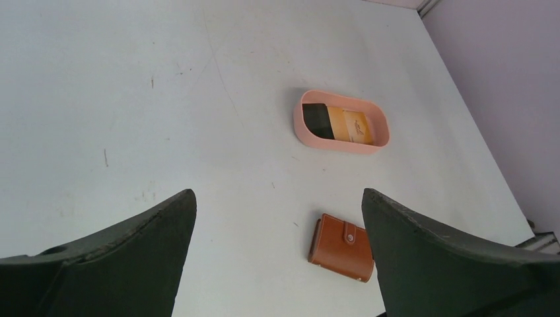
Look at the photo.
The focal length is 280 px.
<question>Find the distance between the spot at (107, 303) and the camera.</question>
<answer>73 millimetres</answer>
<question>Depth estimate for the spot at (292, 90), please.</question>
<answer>548 millimetres</answer>
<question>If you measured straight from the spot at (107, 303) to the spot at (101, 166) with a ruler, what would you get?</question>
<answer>355 millimetres</answer>
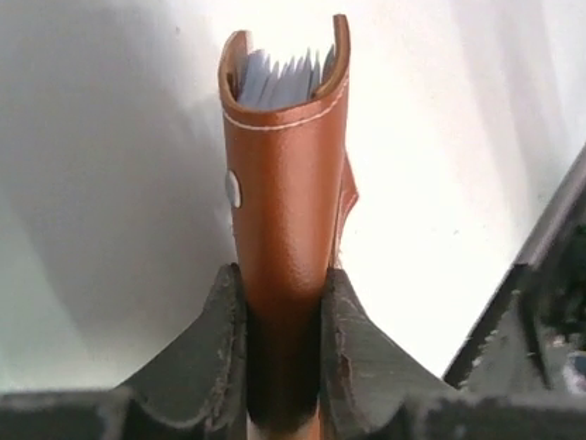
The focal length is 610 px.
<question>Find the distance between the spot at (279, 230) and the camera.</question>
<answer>105 millimetres</answer>
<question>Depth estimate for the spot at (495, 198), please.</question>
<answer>366 millimetres</answer>
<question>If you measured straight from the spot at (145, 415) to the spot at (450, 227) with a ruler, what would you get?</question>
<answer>295 millimetres</answer>
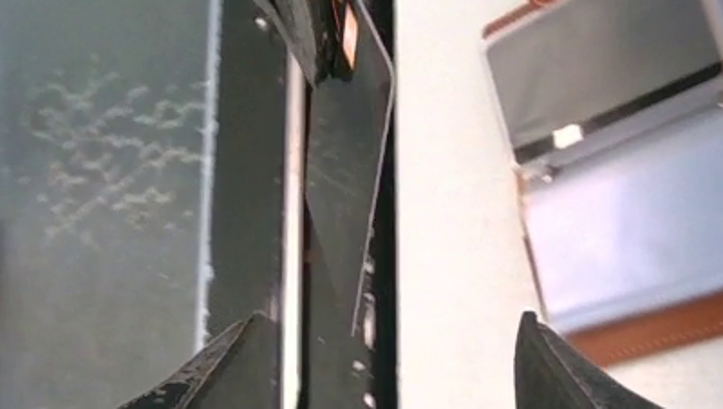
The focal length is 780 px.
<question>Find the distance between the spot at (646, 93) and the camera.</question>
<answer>280 millimetres</answer>
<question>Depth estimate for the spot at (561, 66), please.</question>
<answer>303 millimetres</answer>
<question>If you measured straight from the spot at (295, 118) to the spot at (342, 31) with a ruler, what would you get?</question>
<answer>242 millimetres</answer>
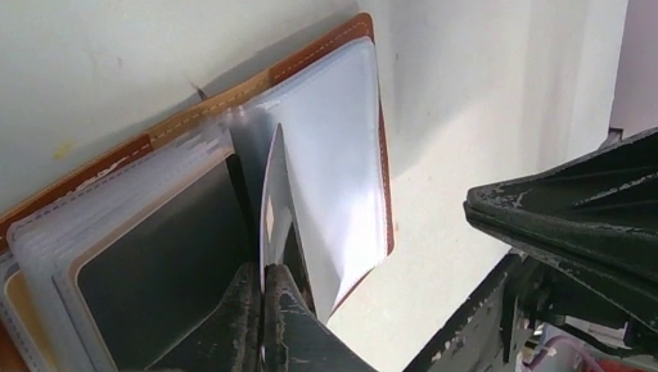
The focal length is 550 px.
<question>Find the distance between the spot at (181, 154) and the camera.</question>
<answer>126 millimetres</answer>
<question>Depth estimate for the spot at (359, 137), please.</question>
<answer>191 millimetres</answer>
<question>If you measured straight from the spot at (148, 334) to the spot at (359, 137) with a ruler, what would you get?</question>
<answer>103 millimetres</answer>
